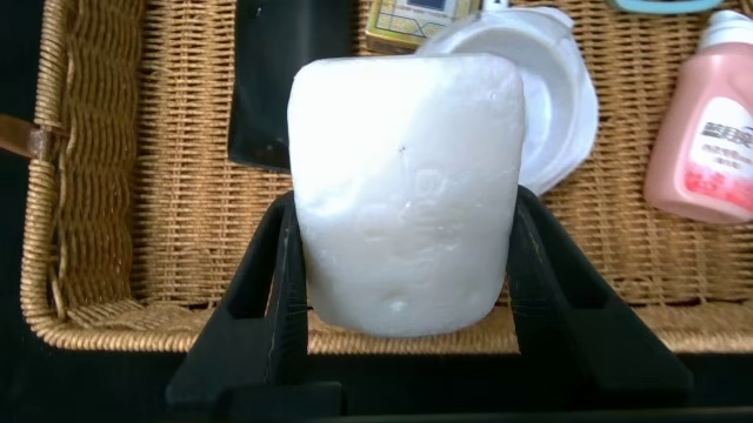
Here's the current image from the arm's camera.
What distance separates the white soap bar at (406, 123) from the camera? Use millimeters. 91 millimeters
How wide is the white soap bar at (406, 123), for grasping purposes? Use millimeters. 59 millimeters
